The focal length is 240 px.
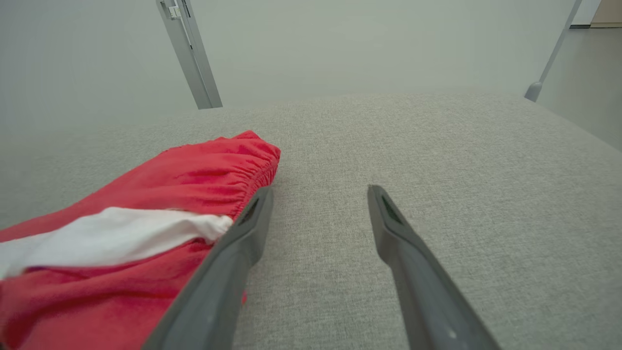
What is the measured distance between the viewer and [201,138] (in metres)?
0.290

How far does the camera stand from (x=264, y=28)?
0.574 meters

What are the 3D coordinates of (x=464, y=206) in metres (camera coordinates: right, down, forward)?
(0.123, 0.026, 0.191)

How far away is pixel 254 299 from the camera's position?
0.146 meters

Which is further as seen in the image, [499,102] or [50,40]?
[50,40]

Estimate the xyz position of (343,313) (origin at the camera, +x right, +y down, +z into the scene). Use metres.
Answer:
(0.019, 0.081, 0.139)

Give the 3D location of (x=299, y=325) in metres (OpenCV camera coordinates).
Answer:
(-0.006, 0.086, 0.135)

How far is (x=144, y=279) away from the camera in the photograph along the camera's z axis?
0.351ft

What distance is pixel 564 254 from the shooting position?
15.6 cm

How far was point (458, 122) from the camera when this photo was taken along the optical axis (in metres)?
0.291

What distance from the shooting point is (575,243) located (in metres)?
0.161

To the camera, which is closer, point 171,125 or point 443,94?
point 171,125

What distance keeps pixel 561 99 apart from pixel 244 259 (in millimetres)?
1189

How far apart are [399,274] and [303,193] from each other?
13.9 centimetres

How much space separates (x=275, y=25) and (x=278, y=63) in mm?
88

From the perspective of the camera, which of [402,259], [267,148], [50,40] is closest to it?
[402,259]

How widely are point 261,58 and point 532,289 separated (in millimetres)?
658

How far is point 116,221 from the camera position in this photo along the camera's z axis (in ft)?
0.386

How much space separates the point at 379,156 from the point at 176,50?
61.4 centimetres

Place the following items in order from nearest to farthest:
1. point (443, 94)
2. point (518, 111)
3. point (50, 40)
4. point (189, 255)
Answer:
1. point (189, 255)
2. point (518, 111)
3. point (443, 94)
4. point (50, 40)

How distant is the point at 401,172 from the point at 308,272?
0.127m

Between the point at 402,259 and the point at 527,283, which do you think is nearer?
the point at 402,259

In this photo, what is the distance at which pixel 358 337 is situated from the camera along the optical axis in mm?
130
